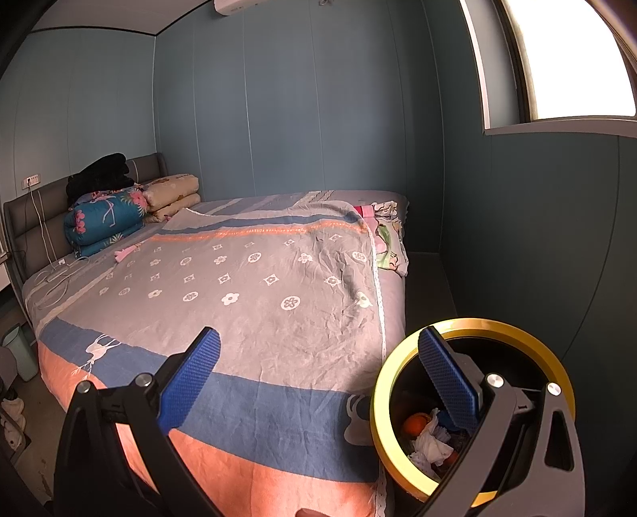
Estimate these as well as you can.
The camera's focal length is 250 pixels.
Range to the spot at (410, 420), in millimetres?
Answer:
It's about 270 millimetres away.
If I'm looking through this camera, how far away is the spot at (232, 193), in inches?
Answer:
81.7 inches or so.
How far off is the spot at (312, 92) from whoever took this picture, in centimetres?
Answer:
Maybe 152.2 centimetres.
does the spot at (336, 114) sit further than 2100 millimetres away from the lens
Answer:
no
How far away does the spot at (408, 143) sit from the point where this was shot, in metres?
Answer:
The spot at (408, 143) sits about 1.498 metres away.
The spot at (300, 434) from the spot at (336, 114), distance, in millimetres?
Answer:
roughly 1814 millimetres
